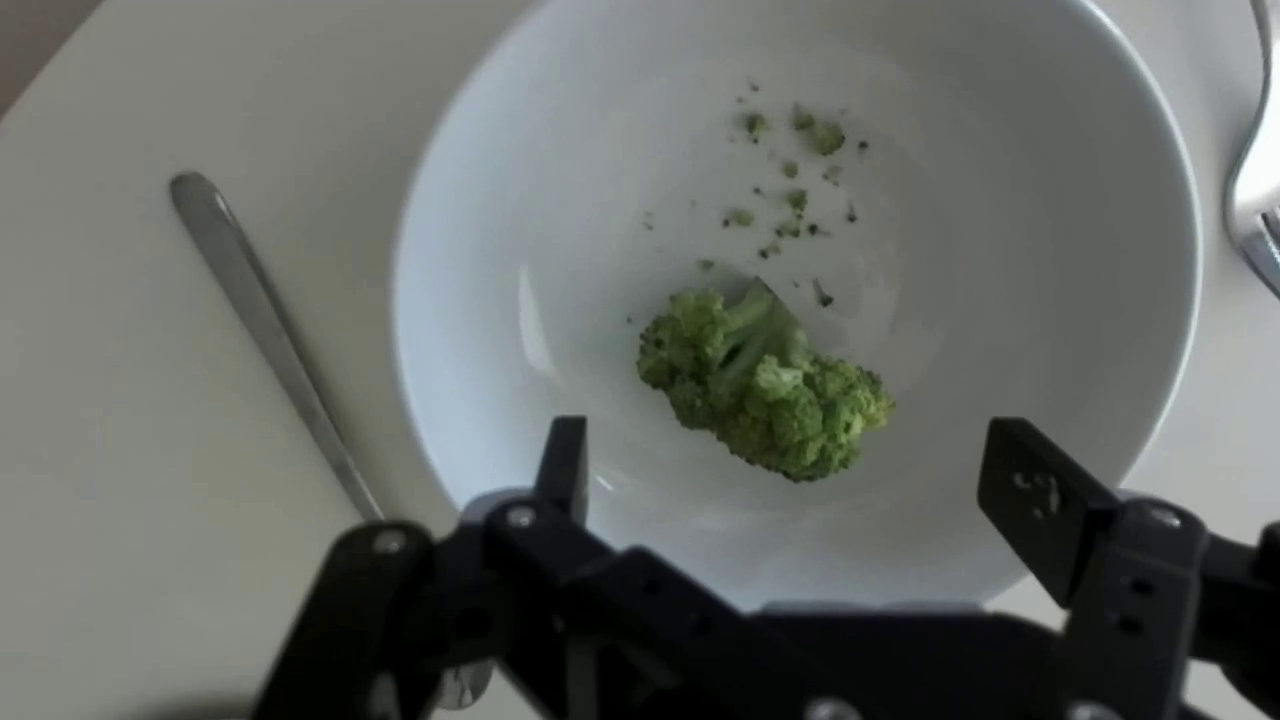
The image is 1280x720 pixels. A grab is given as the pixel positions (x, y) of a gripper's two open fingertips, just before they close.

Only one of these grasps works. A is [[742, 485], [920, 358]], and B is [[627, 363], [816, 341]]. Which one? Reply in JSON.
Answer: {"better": "A", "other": "finger_hits_object"}

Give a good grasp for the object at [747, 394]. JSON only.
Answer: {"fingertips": [[695, 448], [824, 287]]}

